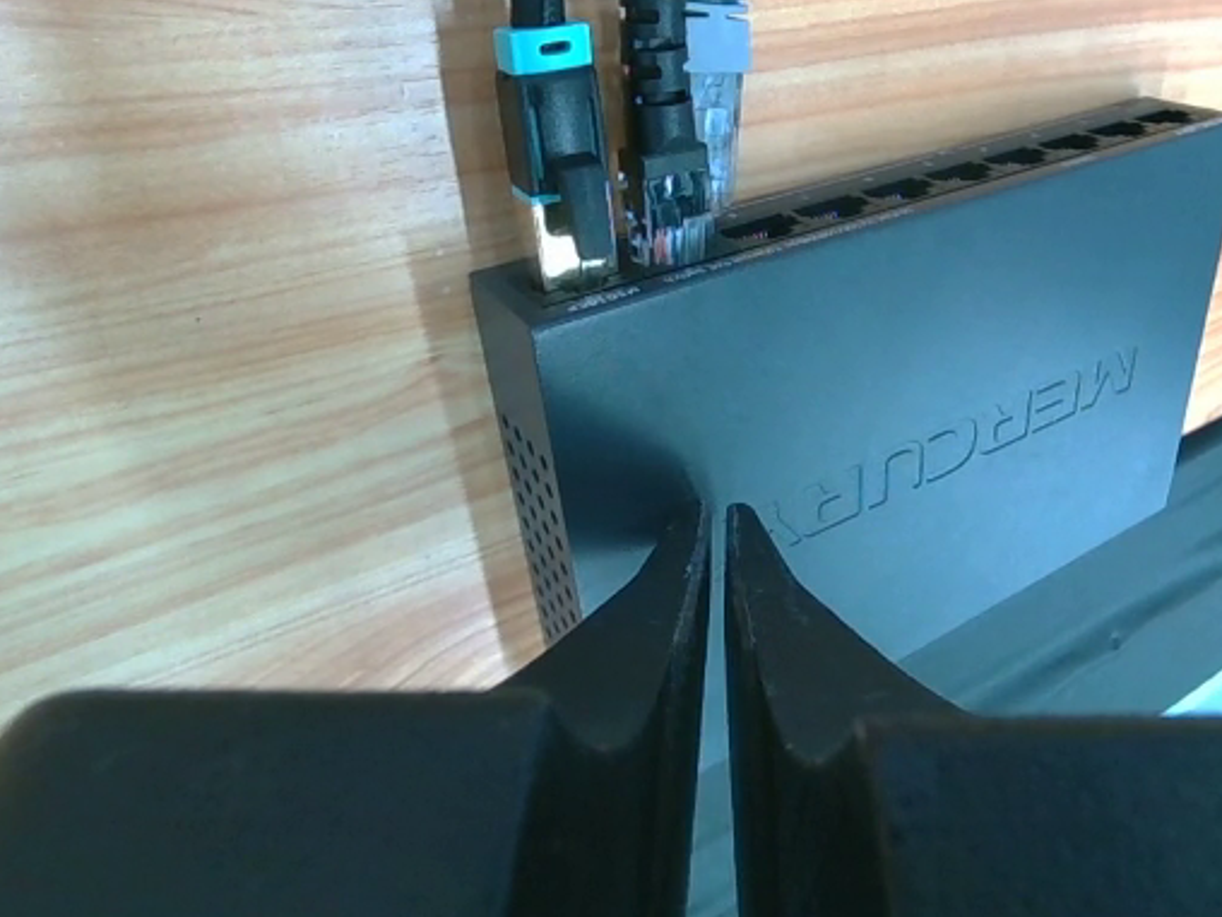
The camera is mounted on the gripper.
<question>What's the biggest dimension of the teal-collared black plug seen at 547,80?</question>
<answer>3.3 cm</answer>
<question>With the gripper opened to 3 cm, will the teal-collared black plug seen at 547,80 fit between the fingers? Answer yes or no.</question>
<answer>yes</answer>
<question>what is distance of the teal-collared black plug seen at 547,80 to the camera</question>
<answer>11.8 cm</answer>
